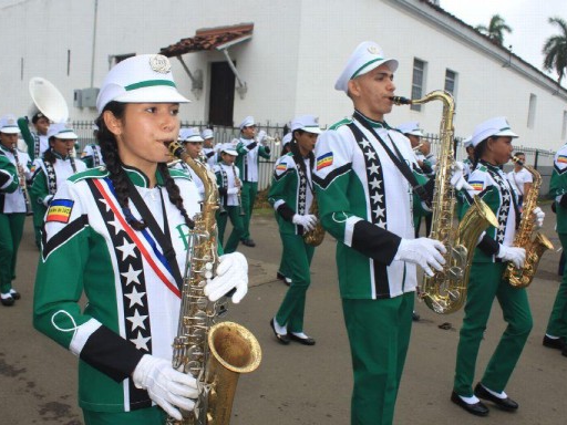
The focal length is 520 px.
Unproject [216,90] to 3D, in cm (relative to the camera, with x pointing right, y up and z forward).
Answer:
(-223, 408, 1744)

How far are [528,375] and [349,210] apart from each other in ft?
11.0

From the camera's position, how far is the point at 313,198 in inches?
240

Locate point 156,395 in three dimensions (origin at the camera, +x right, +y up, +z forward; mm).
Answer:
(-431, -623, 1780)

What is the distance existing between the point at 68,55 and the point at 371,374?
23090mm

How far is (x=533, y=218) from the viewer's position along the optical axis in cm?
477

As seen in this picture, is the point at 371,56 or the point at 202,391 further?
the point at 371,56

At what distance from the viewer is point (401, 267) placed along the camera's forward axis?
306 centimetres

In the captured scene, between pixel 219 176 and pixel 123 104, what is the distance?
7.53 m

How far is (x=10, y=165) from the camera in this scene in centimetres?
427

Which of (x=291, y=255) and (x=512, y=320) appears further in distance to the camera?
(x=291, y=255)

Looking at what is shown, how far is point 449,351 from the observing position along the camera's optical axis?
18.4 feet

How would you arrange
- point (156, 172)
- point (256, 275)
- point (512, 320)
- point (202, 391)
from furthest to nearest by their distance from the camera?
1. point (256, 275)
2. point (512, 320)
3. point (156, 172)
4. point (202, 391)

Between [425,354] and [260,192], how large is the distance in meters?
11.4

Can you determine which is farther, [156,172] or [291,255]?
[291,255]

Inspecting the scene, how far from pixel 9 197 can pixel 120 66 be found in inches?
202

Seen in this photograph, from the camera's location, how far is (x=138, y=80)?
2.13 m

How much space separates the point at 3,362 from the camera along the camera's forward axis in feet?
15.9

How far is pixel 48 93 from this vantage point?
374 inches

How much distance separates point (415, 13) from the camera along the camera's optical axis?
19002 millimetres

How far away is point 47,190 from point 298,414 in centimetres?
526

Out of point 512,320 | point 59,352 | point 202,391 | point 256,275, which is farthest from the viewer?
point 256,275

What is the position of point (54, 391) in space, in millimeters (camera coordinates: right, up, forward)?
(-1878, -1469, 4313)
